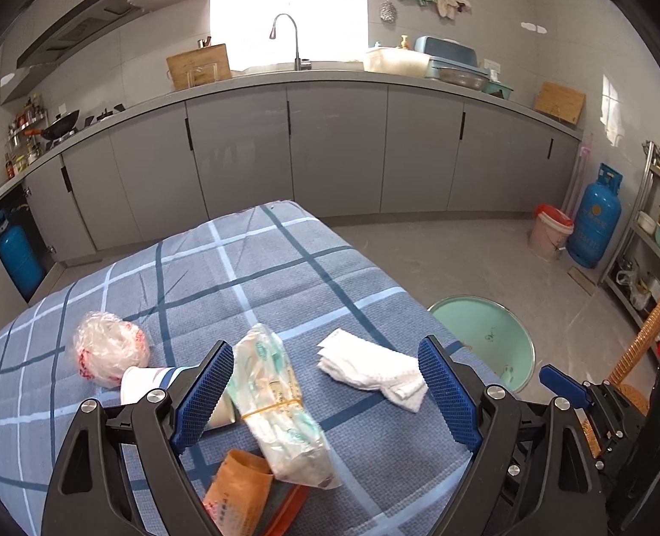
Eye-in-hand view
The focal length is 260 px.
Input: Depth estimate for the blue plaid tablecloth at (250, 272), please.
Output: 340 millimetres
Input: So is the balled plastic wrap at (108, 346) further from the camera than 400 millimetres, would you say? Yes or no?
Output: No
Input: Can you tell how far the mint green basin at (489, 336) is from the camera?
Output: 452 millimetres
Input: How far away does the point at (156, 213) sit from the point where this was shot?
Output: 1087 millimetres
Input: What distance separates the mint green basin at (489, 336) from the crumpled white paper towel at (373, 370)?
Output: 374 millimetres
